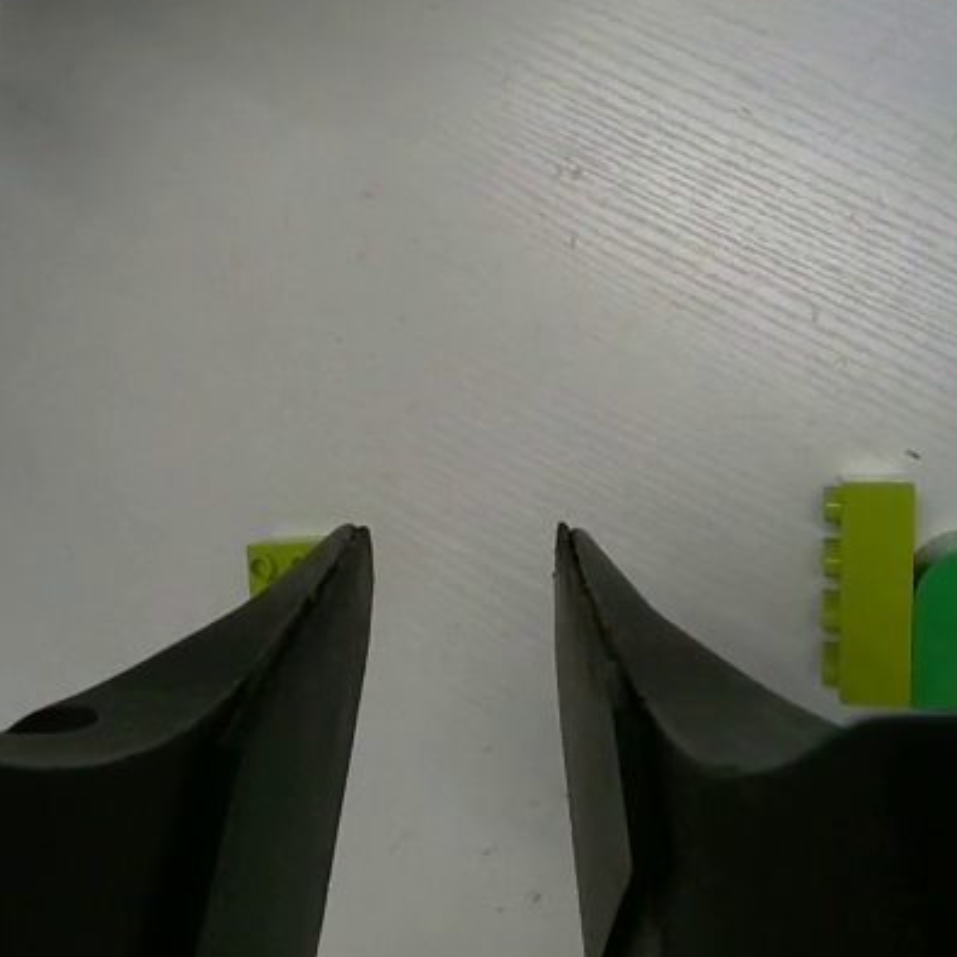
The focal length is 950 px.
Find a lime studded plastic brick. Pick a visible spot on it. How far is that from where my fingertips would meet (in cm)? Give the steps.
Where the fingertips would meet: pixel (461, 549), depth ≈ 14.9 cm
Lime studded plastic brick: pixel (870, 560), depth ≈ 26.4 cm
Forward = object depth - fingertip depth = 26.4 - 14.9 = 11.5 cm
Right of the fingertips ≈ 10.9 cm
Down from the fingertips ≈ 1.6 cm
Straight-line distance = √(forward² + right² + down²) = √(11.5² + 10.9² + 1.6²) = 15.9 cm
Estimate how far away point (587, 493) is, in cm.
31.9
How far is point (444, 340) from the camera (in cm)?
33.2
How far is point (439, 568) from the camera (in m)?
0.336
